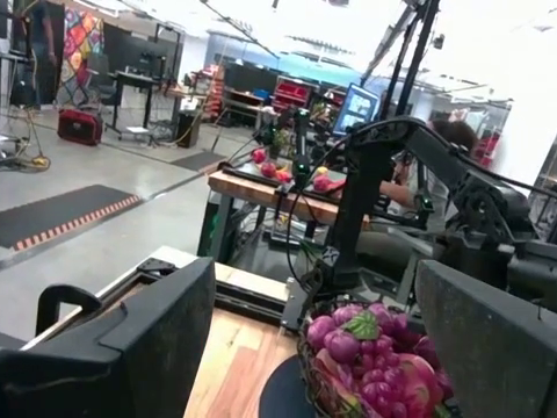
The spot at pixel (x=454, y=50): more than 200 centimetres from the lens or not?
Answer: Yes
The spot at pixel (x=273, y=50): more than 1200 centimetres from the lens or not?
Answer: No
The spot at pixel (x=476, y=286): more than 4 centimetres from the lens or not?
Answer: Yes
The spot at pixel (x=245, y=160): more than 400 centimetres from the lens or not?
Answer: No
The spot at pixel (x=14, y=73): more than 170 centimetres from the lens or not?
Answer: Yes
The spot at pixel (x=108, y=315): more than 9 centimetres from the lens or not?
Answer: No
